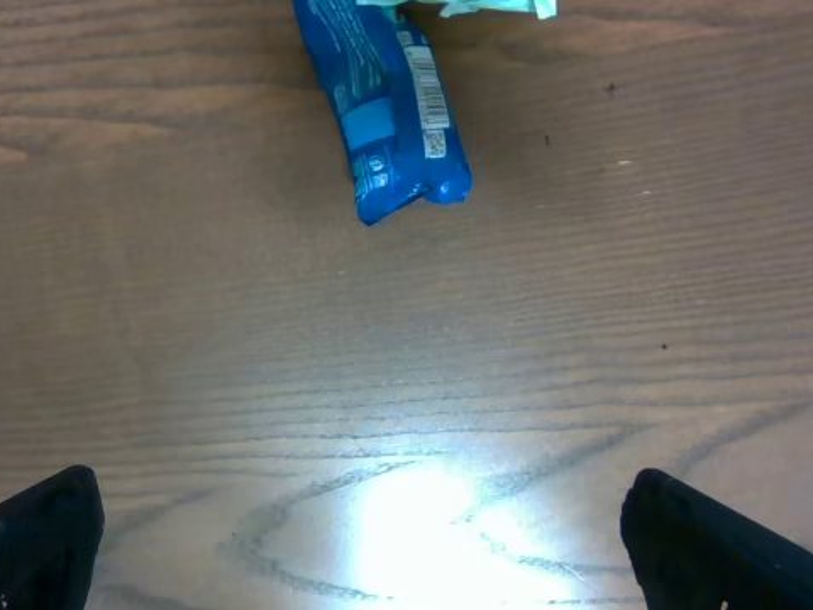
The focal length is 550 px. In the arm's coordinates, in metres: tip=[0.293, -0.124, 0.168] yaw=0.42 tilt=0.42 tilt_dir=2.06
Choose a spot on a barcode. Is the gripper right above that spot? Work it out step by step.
Barcode: at (419, 58)
Where the gripper would land: (366, 361)
Offset right in the image ≈ 0.021 m
Offset up in the image ≈ 0.134 m
Image right, in the arm's axes = (cos(yaw), sin(yaw)) = (cos(0.42), sin(0.42)) = (0.913, 0.408)
Image up, in the arm's axes = (-sin(yaw), cos(yaw)) = (-0.408, 0.913)
Move = offset right × image right + offset up × image up = 0.021 × (0.913, 0.408) + 0.134 × (-0.408, 0.913) = (-0.035, 0.131) m
New position = tip + move = (0.293, -0.124) + (-0.035, 0.131) = (0.258, 0.007) m
Distance to move = √((-0.035)² + 0.131²) = 0.136 m
Lined up (within 0.02 m)? 0.136 ≥ 0.02, so no
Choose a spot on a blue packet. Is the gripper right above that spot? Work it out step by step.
Blue packet: at (371, 53)
Where the gripper would land: (366, 361)
Offset right in the image ≈ 0.001 m
Offset up in the image ≈ 0.137 m
Image right, in the arm's axes = (cos(yaw), sin(yaw)) = (cos(0.42), sin(0.42)) = (0.913, 0.408)
Image up, in the arm's axes = (-sin(yaw), cos(yaw)) = (-0.408, 0.913)
Move = offset right × image right + offset up × image up = 0.001 × (0.913, 0.408) + 0.137 × (-0.408, 0.913) = (-0.055, 0.125) m
New position = tip + move = (0.293, -0.124) + (-0.055, 0.125) = (0.238, 0.001) m
Distance to move = √((-0.055)² + 0.125²) = 0.137 m
Lined up (within 0.02 m)? 0.137 ≥ 0.02, so no
